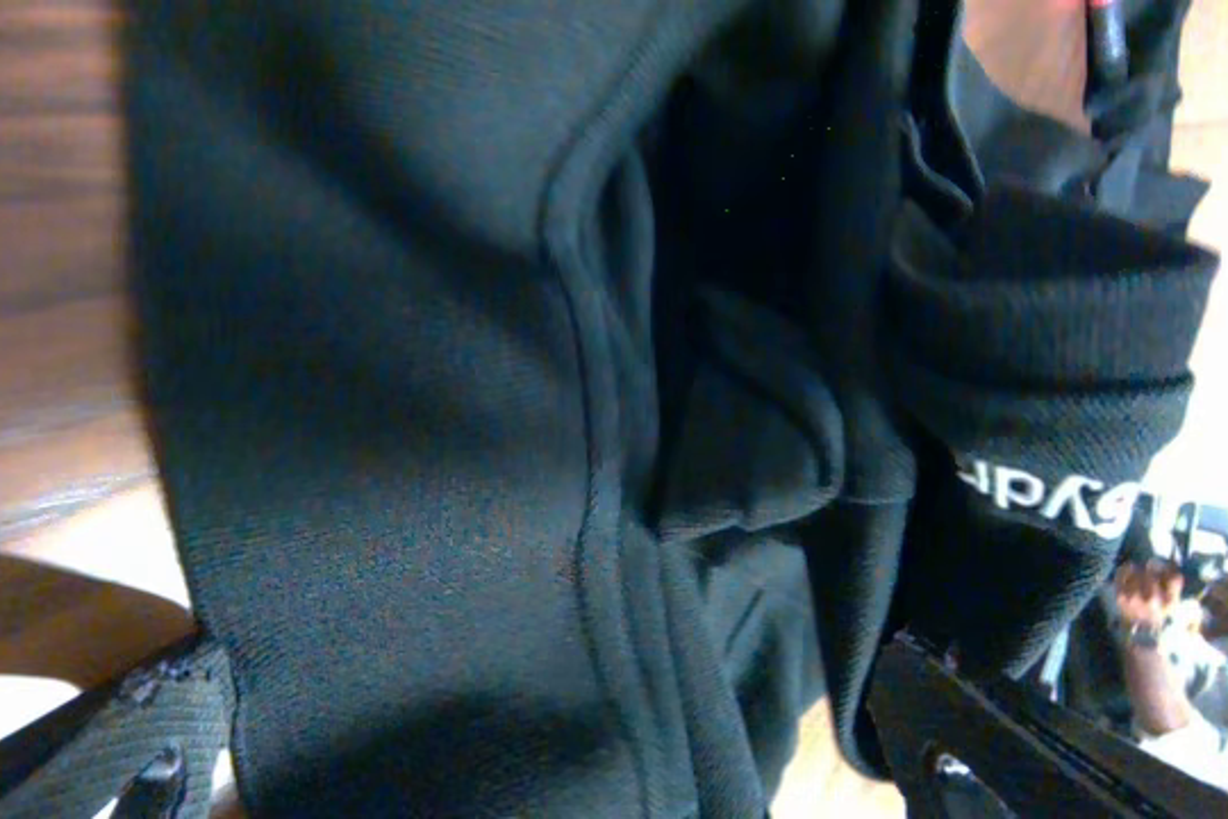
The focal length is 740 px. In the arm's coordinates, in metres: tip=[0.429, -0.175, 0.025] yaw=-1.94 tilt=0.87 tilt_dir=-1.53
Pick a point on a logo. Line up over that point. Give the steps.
Logo: pixel (1097, 508)
Where the gripper would land: (430, 618)
Error right in the picture ≈ 0.051 m
Error up in the picture ≈ 0.022 m
Picture right, in the arm's axes = (cos(yaw), sin(yaw)) = (cos(-1.94), sin(-1.94)) = (-0.361, -0.933)
Picture up, in the arm's axes = (-sin(yaw), cos(yaw)) = (0.933, -0.361)
Move = error right × picture right + error up × picture up = 0.051 × (-0.361, -0.933) + 0.022 × (0.933, -0.361) = (0.002, -0.056) m
New position = tip + move = (0.429, -0.175) + (0.002, -0.056) = (0.431, -0.231) m
Distance to move = √(0.002² + (-0.056)²) = 0.056 m
Lined up before moving (within 0.02 m)? 0.056 ≥ 0.02, so no
